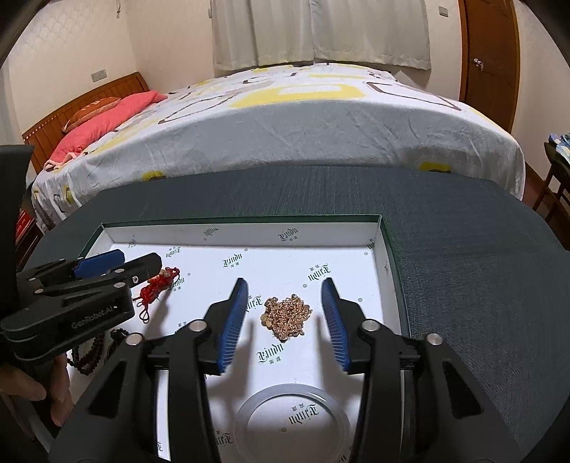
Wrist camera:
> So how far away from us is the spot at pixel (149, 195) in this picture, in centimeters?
34.9 cm
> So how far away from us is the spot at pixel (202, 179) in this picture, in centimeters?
35.4 cm
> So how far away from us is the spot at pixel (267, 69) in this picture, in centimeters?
119.6 cm
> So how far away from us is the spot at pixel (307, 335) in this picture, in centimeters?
13.7 cm
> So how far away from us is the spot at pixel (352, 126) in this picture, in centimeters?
30.7 cm
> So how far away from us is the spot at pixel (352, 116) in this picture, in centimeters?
29.9 cm
